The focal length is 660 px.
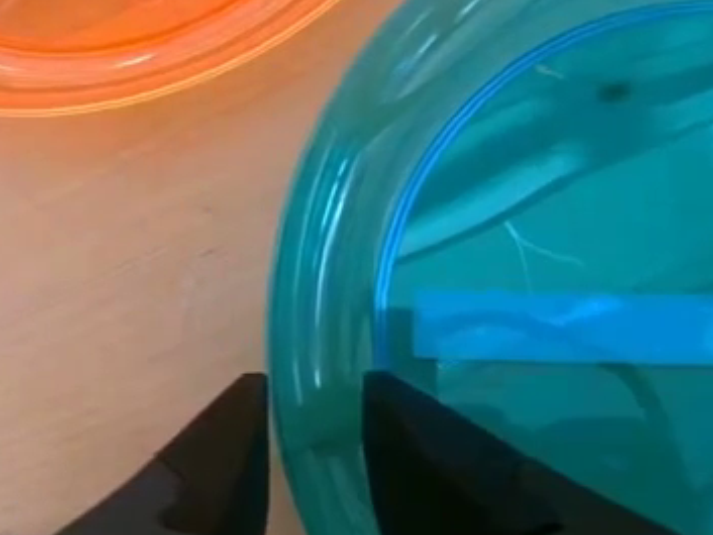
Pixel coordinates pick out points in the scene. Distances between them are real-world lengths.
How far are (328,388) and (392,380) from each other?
0.014m

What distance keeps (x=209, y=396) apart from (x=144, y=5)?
0.076 m

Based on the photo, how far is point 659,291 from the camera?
116 mm

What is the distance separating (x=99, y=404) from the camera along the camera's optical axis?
0.364 ft

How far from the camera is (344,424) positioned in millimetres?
110

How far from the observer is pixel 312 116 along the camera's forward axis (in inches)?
4.82

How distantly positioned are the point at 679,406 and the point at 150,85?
10.4cm

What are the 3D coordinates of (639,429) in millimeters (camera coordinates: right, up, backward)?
(44, -26, -112)

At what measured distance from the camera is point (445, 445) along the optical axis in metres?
0.078

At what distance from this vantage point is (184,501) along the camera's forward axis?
0.197 ft

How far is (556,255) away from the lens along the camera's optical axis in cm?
11.6

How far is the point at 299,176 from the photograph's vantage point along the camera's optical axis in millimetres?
119

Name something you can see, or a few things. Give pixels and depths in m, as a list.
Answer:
- orange plate (63,5): 0.123 m

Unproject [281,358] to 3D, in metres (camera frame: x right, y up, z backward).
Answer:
(-0.013, -0.016, -0.112)

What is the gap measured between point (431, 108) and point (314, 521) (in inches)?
2.91
